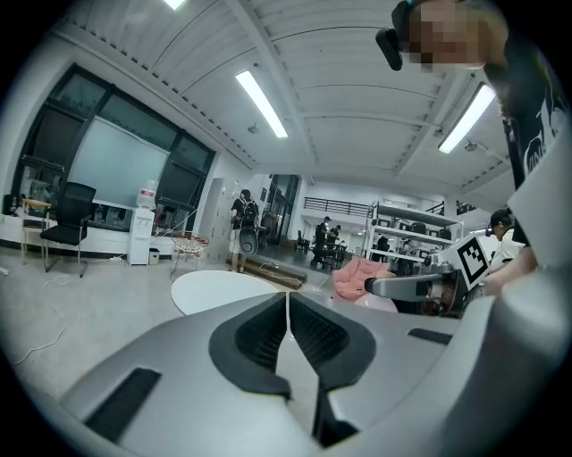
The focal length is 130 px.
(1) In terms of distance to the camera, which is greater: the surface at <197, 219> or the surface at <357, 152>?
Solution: the surface at <197, 219>
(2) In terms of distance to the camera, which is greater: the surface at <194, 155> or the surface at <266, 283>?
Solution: the surface at <194, 155>
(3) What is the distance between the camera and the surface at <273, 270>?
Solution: roughly 2.85 m
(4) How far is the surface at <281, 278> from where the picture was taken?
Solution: roughly 2.54 m
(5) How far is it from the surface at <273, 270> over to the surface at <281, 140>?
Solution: roughly 2.81 m
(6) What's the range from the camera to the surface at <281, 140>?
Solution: roughly 2.56 m
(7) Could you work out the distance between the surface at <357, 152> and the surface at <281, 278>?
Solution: roughly 2.97 m
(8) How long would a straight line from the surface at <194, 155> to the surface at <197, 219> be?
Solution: roughly 1.46 m
